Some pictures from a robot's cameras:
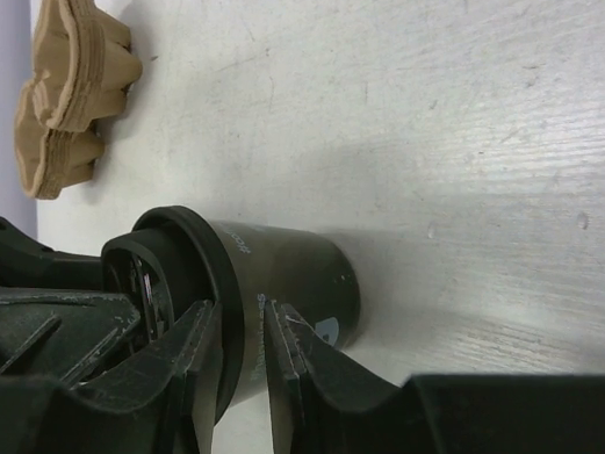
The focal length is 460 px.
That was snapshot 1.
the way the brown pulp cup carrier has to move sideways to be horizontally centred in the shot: right.
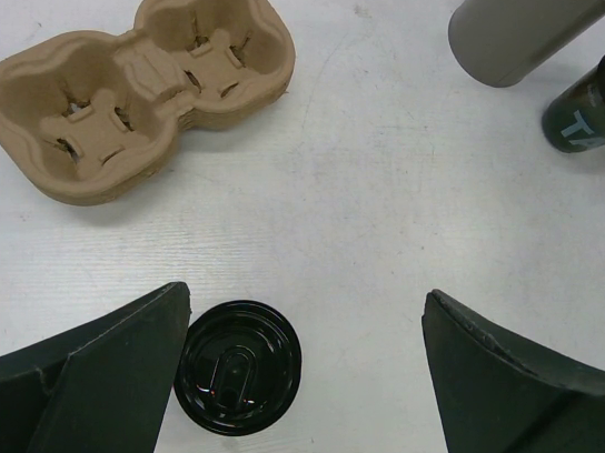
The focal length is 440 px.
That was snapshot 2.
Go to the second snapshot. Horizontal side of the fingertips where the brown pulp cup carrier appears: left
